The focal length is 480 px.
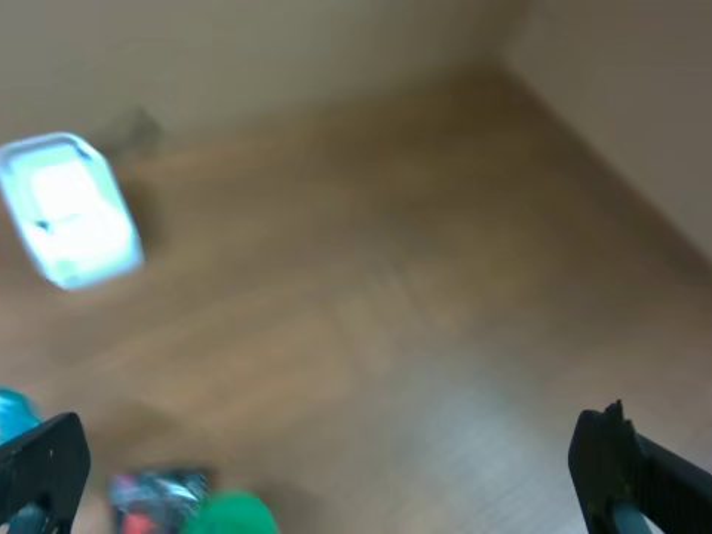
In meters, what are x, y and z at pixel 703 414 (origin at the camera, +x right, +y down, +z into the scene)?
(0.420, 0.179, 0.598)

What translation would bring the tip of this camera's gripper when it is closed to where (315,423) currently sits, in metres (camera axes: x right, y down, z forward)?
(-0.035, 0.121, 0.380)

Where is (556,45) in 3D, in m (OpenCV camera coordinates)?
(0.343, -0.380, 0.838)

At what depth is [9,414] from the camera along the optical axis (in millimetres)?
291

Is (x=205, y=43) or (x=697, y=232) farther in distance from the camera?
(x=697, y=232)

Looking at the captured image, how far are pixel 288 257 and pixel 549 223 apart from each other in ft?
1.291

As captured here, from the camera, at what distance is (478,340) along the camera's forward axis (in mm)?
575

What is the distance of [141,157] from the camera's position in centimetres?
59.9

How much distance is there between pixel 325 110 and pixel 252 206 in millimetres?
224

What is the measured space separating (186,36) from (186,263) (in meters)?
0.250

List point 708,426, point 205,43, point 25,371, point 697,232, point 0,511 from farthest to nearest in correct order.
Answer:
1. point 697,232
2. point 708,426
3. point 205,43
4. point 25,371
5. point 0,511

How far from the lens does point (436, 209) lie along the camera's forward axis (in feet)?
2.211

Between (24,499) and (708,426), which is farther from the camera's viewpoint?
(708,426)

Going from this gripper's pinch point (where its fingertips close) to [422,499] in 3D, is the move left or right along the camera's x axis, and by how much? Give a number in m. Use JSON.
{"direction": "right", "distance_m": 0.069}

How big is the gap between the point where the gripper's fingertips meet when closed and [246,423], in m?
0.395

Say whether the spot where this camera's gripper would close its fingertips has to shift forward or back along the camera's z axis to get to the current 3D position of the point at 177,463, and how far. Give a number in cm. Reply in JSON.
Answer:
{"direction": "forward", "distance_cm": 32.9}

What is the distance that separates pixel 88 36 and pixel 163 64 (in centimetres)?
8.6

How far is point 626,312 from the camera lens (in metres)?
0.658

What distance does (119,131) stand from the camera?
1.852 ft

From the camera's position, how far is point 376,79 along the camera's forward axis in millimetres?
763

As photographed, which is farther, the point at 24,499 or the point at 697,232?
the point at 697,232

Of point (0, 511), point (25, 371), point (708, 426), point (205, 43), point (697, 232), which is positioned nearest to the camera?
point (0, 511)

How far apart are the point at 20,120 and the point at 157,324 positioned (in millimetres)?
259

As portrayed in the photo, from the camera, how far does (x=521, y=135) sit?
2.677 ft

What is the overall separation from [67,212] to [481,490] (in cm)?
49.0

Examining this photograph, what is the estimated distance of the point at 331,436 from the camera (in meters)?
0.472

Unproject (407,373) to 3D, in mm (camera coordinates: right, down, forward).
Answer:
(55, 116, 529)
